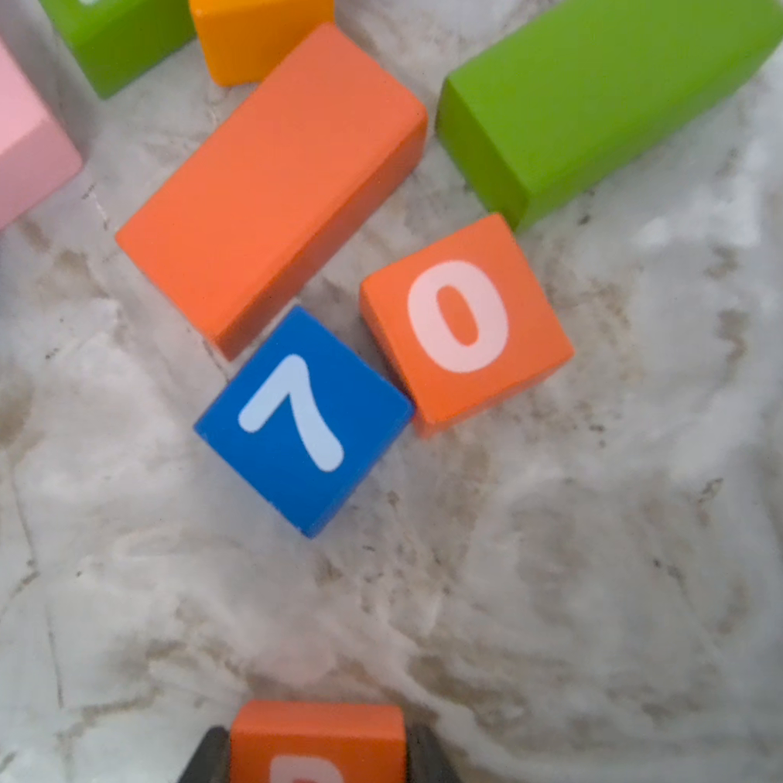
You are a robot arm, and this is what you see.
check: width of the orange brick located at (456, 311) < 7.2 cm? Answer yes or no.
Yes
How much distance lies between the orange brick located at (456, 311) and the green brick located at (611, 69), point to point?
Estimated: 5.3 cm.
